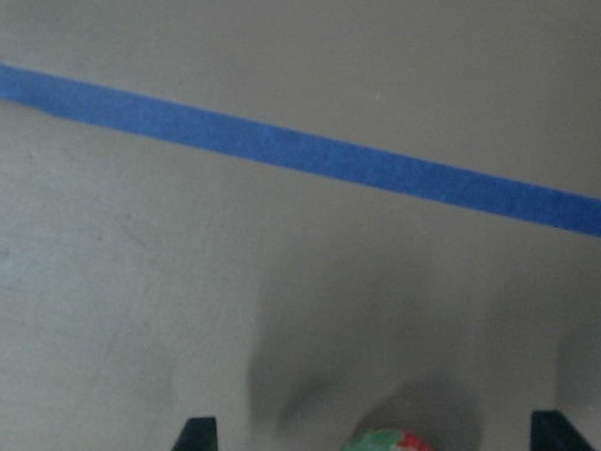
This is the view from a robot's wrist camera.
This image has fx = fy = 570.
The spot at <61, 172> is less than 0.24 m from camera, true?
Yes.
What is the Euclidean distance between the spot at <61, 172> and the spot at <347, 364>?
0.092 m.
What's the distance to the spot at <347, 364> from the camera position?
0.160 m.
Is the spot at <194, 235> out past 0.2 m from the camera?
No.
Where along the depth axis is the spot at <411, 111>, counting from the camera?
0.146 m.
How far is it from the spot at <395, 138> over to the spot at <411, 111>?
0.008 m.
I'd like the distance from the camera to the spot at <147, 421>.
0.163 m.
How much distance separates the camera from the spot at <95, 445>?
0.165 m.
